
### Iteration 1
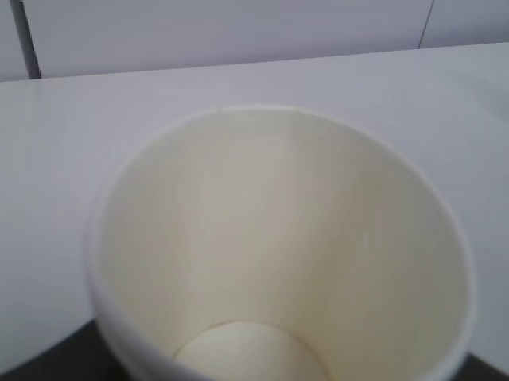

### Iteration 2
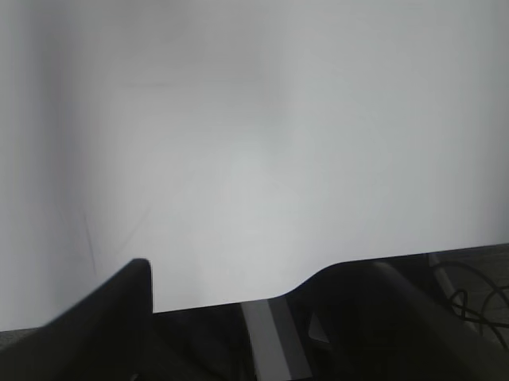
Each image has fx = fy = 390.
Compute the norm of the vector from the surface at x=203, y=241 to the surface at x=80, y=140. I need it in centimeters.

11.9

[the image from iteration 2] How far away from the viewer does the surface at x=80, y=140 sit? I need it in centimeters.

28.7

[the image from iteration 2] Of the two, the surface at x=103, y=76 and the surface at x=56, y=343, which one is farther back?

surface at x=103, y=76

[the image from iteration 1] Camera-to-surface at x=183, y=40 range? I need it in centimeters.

32.3

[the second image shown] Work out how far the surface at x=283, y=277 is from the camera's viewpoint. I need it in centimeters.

32.8

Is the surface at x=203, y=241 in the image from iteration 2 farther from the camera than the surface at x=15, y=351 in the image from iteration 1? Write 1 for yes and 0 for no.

1

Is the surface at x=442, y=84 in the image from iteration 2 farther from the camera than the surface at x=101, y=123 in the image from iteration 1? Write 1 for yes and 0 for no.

1

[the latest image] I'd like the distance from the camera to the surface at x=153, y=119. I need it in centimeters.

28.9

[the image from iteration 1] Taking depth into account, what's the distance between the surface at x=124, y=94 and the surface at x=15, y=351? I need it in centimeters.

19.0

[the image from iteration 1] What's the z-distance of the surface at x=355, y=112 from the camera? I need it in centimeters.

28.7

